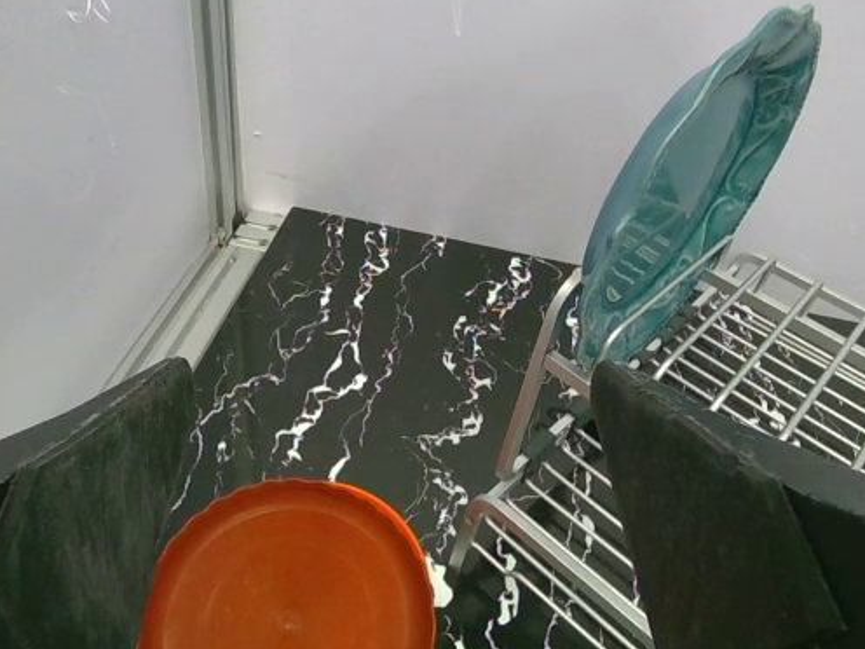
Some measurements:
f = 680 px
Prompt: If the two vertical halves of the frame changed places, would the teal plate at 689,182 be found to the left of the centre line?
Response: Yes

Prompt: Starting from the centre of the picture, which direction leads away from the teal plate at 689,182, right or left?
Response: Left

